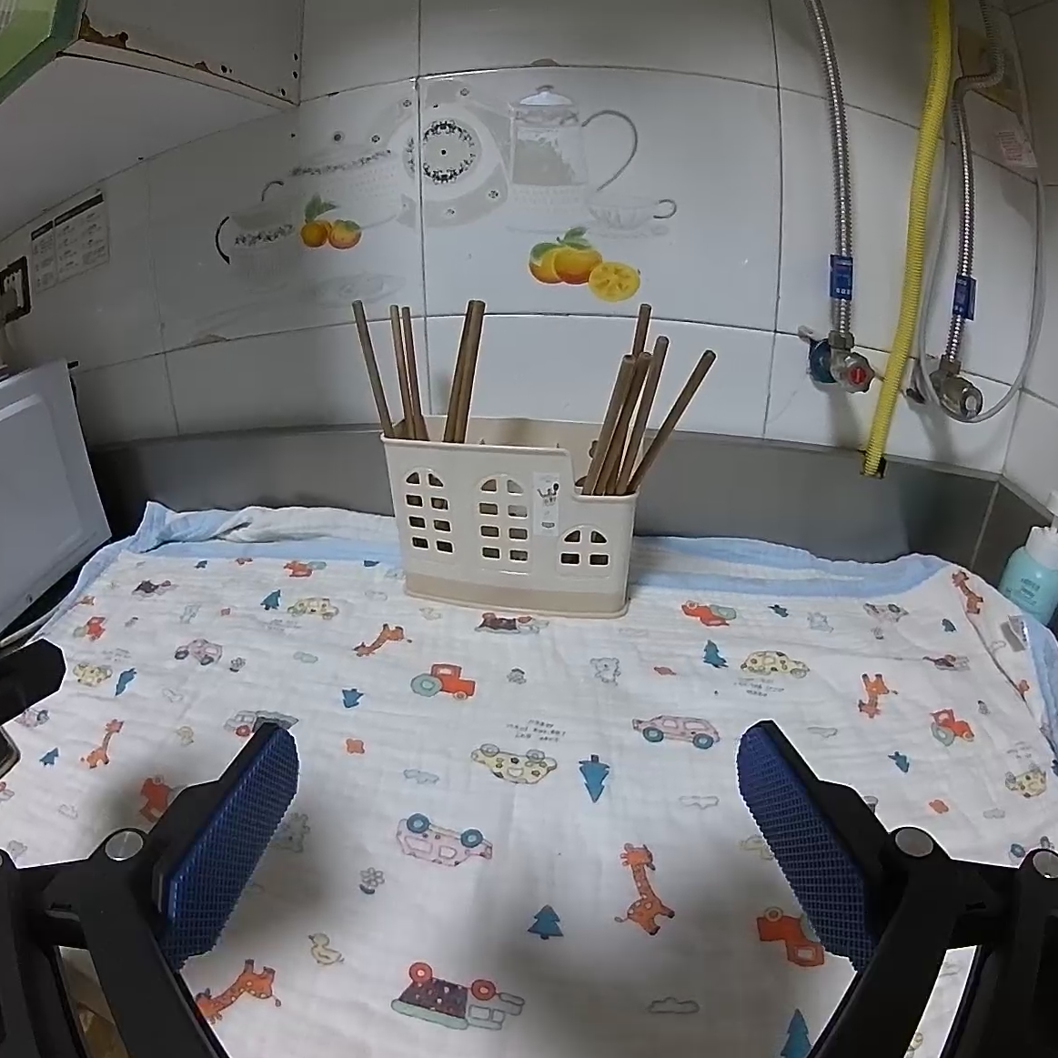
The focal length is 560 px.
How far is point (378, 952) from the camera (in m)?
0.220
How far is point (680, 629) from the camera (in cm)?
43.5
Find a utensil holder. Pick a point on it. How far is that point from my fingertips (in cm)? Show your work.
Where the fingertips would meet: at (518, 727), depth ~ 12.9 cm
Utensil holder: at (497, 526), depth ~ 42.5 cm
Ahead = object depth - fingertip depth = 42.5 - 12.9 = 29.6 cm
Right of the fingertips ~ -1.4 cm
Down from the fingertips ~ -7.2 cm
Straight-line distance = sqrt(ahead**2 + right**2 + down**2) = sqrt(29.6**2 + (-1.4)**2 + (-7.2)**2) = 30.5 cm
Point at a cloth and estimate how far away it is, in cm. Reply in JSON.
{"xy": [517, 908], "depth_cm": 24.3}
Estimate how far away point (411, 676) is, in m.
0.395
